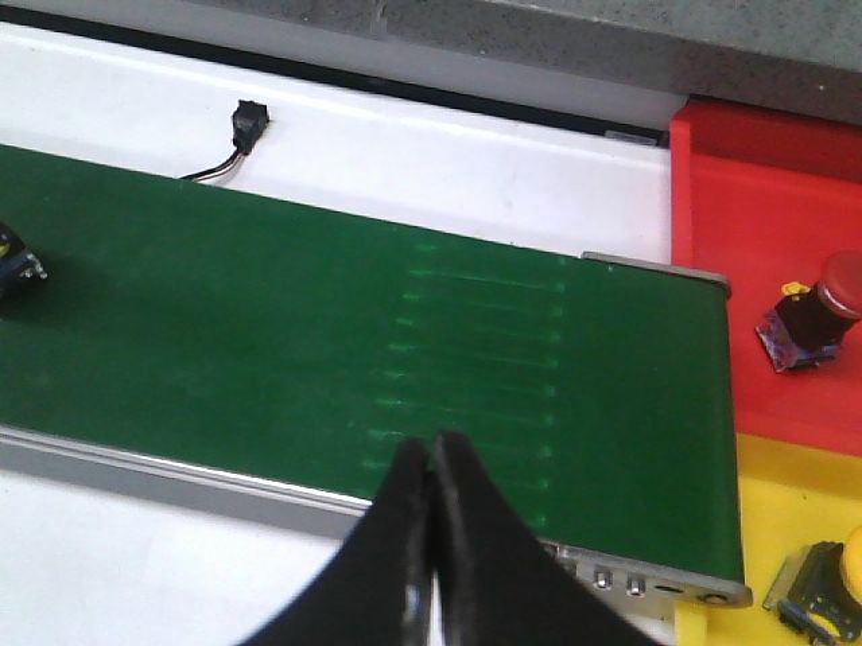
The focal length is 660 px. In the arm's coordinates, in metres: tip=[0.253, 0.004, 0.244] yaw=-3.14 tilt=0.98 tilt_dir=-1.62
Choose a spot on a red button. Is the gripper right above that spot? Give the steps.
Red button: pixel (842, 269)
Spot straight below the gripper: below the picture
Offset right in the picture ~ 0.220 m
Offset up in the picture ~ 0.175 m
Picture right, in the arm's axes = (cos(yaw), sin(yaw)) = (cos(-3.14), sin(-3.14)) = (-1.000, -0.002)
Picture up, in the arm's axes = (-sin(yaw), cos(yaw)) = (0.002, -1.000)
Move = offset right * picture right + offset up * picture up = 0.220 * (-1.000, -0.002) + 0.175 * (0.002, -1.000) = (-0.220, -0.175) m
Target = tip + move = (0.253, 0.004) + (-0.220, -0.175) = (0.033, -0.171) m
Length of the move = sqrt((-0.220)**2 + (-0.175)**2) = 0.281 m
Lined up (within 0.02 m)? 0.281 >= 0.02, so no
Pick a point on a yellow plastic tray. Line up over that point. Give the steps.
Yellow plastic tray: pixel (800, 491)
Spot straight below the gripper: below the picture
Offset right in the picture ~ 0.210 m
Offset up in the picture ~ 0.086 m
Picture right, in the arm's axes = (cos(yaw), sin(yaw)) = (cos(-3.14), sin(-3.14)) = (-1.000, -0.002)
Picture up, in the arm's axes = (-sin(yaw), cos(yaw)) = (0.002, -1.000)
Move = offset right * picture right + offset up * picture up = 0.210 * (-1.000, -0.002) + 0.086 * (0.002, -1.000) = (-0.210, -0.086) m
Target = tip + move = (0.253, 0.004) + (-0.210, -0.086) = (0.043, -0.082) m
Length of the move = sqrt((-0.210)**2 + (-0.086)**2) = 0.227 m
Lined up to begin with (within 0.02 m)? 0.227 >= 0.02, so no
